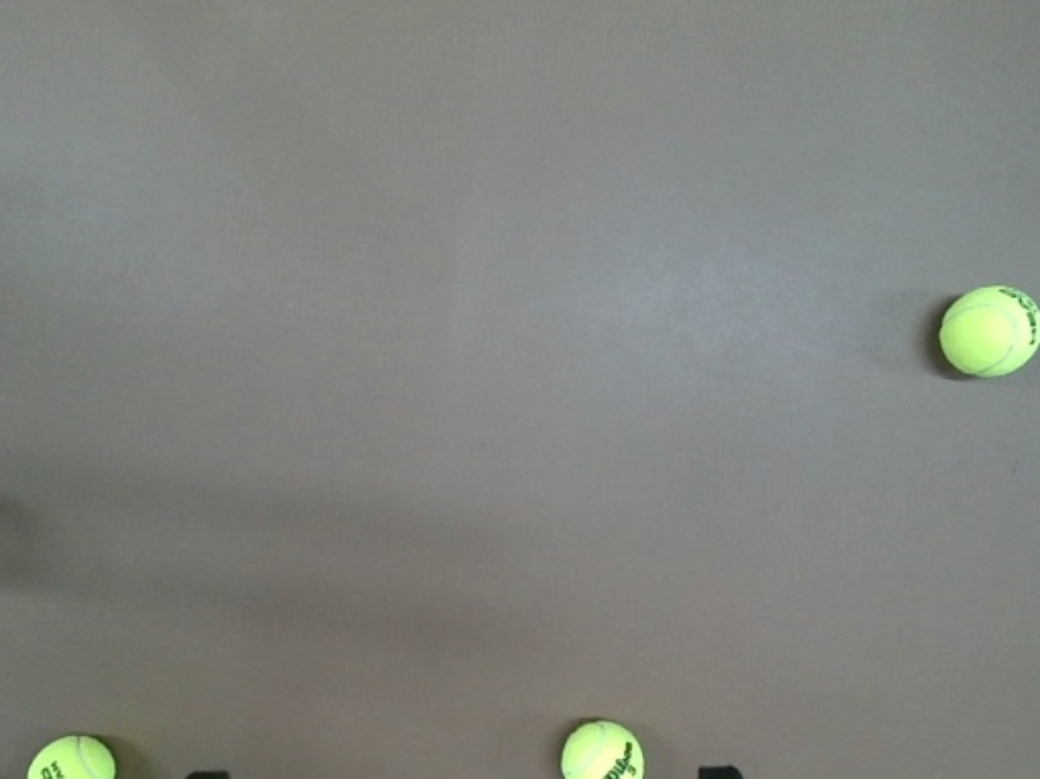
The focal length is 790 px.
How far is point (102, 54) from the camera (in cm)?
62.9
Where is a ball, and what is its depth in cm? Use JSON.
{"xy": [602, 763], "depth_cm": 63.3}
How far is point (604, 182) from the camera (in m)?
0.623
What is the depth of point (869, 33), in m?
0.596
